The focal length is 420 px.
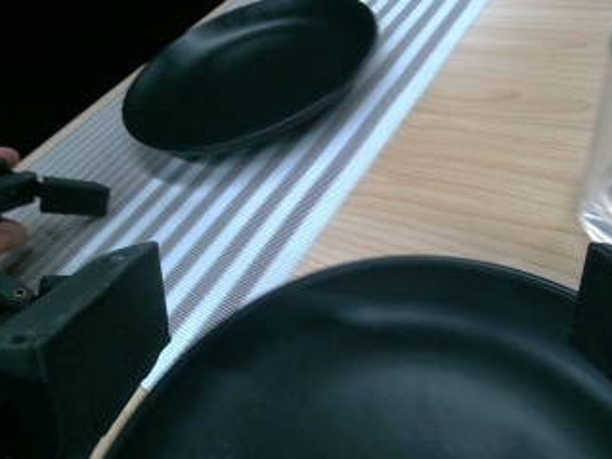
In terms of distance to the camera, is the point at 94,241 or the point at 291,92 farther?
the point at 291,92

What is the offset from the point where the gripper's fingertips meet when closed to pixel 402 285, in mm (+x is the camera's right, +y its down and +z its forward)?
(22, 16, 50)

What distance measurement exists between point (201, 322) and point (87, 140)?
0.827 ft

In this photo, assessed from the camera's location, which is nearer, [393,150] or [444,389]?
[444,389]

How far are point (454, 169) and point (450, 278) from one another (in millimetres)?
99

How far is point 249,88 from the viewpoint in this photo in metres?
0.343

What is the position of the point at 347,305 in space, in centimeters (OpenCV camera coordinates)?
(1.7, 3.1, 16.8)

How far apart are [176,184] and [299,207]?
0.337 feet

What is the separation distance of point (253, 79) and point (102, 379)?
1.047ft

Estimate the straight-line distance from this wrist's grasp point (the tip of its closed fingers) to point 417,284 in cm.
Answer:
5.7

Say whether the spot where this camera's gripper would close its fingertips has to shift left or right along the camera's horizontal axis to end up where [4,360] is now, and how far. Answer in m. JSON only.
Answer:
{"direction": "left", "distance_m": 0.055}

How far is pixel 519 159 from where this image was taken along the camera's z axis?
0.223 metres

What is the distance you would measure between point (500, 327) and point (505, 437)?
1.43 inches

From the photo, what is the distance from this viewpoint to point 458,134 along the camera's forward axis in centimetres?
24.9

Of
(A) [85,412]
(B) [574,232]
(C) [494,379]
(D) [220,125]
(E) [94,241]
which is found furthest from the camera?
(D) [220,125]

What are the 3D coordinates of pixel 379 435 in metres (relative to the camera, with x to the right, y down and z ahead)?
(0.027, 0.074, 0.148)

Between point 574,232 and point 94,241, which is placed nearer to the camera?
point 574,232

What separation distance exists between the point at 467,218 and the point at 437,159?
0.048m

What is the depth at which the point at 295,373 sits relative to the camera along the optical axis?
0.165 m

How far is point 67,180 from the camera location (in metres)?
0.284

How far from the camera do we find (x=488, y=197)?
21.3 centimetres

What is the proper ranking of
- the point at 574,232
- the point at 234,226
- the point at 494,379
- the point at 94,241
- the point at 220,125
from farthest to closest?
the point at 220,125, the point at 94,241, the point at 234,226, the point at 574,232, the point at 494,379

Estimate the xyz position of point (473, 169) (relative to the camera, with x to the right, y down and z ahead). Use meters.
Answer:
(0.094, -0.034, 0.228)

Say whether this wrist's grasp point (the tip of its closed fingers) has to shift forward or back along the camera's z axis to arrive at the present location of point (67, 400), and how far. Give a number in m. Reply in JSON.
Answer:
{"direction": "back", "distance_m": 0.050}

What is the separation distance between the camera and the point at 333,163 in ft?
0.872

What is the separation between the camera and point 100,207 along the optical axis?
0.975ft

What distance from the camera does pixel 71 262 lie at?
11.07 inches
